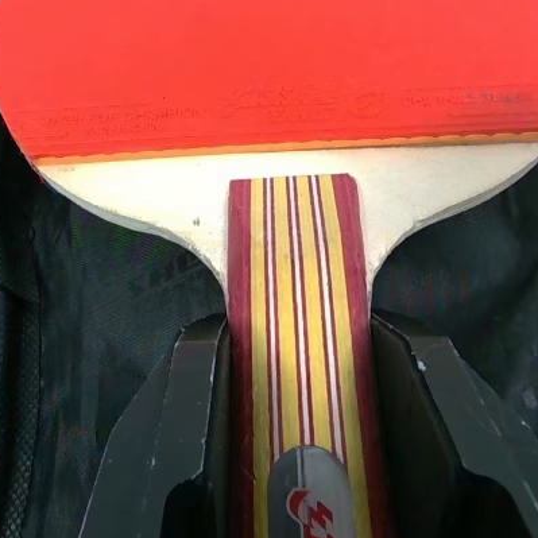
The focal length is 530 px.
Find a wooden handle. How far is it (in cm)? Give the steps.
Location: (300, 322)
Edges: (235, 386), (372, 381)
Size in the image = √((372 − 235)² + (386 − 381)²) = 137 px
Actual size ≈ 2.2 cm
Depth = focal length × actual size / size in the image = 530 × 2.2 / 137 = 8.5 cm
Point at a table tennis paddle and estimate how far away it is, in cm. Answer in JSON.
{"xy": [275, 108], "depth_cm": 11.1}
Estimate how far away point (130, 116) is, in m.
0.113
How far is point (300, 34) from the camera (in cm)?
11.5
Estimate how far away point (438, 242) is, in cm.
11.2
